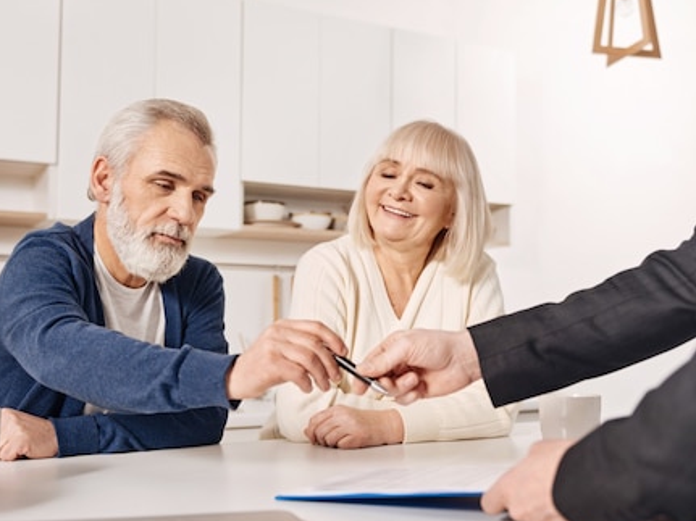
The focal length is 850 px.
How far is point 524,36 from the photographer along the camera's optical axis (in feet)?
13.9

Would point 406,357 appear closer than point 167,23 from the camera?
Yes

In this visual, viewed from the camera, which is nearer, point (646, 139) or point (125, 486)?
point (125, 486)

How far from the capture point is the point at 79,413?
159cm

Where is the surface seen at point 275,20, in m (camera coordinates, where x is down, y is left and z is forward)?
(-0.94, 0.28, 3.35)

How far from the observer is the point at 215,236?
3.44 metres

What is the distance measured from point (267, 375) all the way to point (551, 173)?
3.40 m

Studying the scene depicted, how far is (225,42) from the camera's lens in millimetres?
3243

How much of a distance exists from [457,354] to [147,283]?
0.83m

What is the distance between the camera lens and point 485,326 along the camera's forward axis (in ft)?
3.50

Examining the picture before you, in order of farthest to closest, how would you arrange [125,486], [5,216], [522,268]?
[522,268], [5,216], [125,486]

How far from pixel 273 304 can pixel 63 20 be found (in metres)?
1.35

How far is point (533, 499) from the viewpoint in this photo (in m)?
0.73

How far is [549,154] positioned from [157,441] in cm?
317

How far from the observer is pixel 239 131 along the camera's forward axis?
3261 mm

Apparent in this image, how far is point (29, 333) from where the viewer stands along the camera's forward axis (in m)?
1.35

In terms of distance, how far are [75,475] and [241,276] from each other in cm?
248

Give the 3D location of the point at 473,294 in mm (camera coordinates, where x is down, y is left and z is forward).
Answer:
(83, -307, 2070)

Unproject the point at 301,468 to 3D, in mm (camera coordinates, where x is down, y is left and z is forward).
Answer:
(284, 64, 1156)

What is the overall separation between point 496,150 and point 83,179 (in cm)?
182

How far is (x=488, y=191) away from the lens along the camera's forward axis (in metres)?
3.76

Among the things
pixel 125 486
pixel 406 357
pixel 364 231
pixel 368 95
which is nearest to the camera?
pixel 125 486

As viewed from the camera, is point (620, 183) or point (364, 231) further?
point (620, 183)
